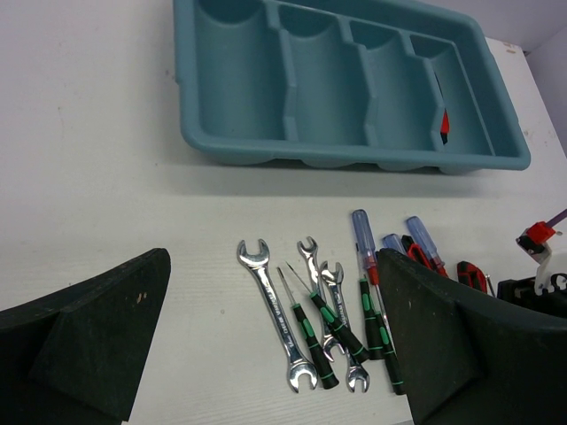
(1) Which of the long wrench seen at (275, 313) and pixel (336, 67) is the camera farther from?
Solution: Pixel (336, 67).
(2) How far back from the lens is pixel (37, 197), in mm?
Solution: 350mm.
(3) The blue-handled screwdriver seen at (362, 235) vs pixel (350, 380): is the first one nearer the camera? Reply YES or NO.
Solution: NO.
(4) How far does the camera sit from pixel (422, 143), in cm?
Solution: 52.6cm.
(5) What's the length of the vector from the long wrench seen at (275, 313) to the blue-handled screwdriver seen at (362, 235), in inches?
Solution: 6.2in.
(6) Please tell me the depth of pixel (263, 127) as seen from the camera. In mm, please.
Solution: 458mm.
